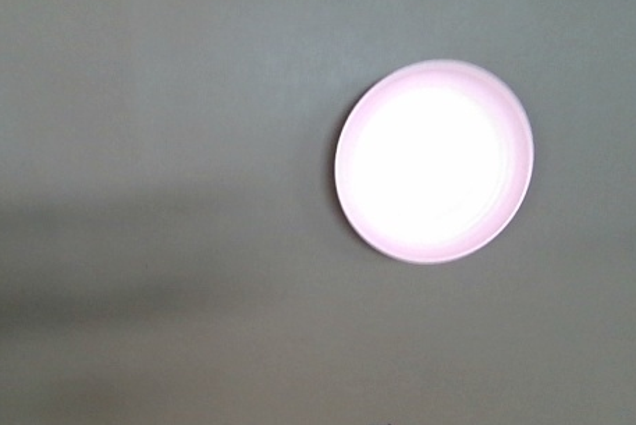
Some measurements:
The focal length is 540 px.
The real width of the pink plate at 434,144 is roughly 20.0 cm.
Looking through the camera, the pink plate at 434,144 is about 54.8 cm away.
